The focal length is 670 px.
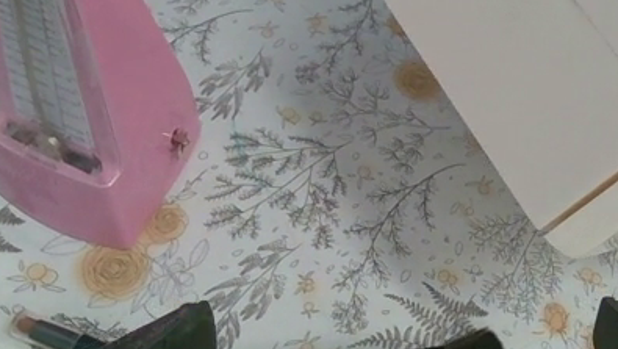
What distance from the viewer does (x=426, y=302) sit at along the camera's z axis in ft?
1.439

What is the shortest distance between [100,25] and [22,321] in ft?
0.589

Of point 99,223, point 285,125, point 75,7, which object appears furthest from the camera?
point 285,125

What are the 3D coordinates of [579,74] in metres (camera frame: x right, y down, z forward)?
(0.122, -0.046, 0.293)

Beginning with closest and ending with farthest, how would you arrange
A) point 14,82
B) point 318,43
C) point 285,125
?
point 14,82 → point 285,125 → point 318,43

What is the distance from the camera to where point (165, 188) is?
449 mm

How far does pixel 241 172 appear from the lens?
47.3 centimetres

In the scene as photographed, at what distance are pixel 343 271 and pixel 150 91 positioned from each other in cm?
16.2

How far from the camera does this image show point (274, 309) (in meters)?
0.428

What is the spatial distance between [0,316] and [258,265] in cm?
14.9

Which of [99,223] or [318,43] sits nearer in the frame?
[99,223]

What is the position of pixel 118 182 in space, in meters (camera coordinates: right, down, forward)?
(-0.103, 0.005, 0.393)

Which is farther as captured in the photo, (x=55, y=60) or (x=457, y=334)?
(x=457, y=334)

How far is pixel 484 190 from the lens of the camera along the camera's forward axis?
48.6 cm

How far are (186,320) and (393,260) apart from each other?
32.9 centimetres

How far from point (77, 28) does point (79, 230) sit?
0.153 m

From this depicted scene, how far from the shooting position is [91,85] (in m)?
0.344

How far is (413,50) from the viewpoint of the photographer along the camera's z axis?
543 millimetres

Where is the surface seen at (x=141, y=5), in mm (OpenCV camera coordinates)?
(-80, -82, 355)

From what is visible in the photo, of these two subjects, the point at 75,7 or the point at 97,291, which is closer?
the point at 75,7

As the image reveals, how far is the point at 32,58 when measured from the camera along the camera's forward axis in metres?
0.337

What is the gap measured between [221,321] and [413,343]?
0.401 ft

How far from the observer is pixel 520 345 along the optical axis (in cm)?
43.0
